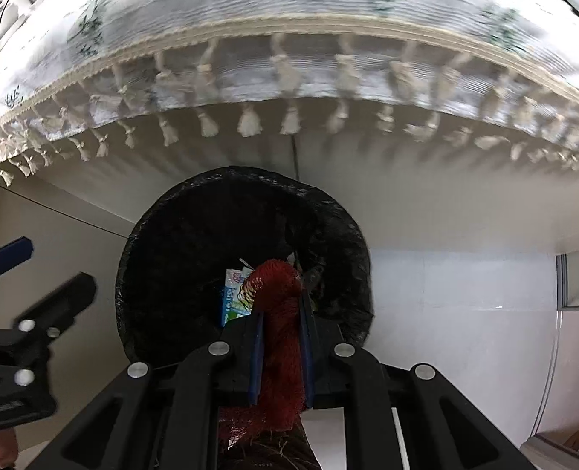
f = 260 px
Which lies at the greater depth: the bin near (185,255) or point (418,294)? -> Point (418,294)
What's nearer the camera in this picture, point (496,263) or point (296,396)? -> Point (296,396)
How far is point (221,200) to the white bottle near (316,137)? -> Not in view
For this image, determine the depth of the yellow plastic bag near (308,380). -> Not visible
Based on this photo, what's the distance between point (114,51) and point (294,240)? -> ~31.3 centimeters
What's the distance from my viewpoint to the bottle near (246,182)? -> Can't see any bottle
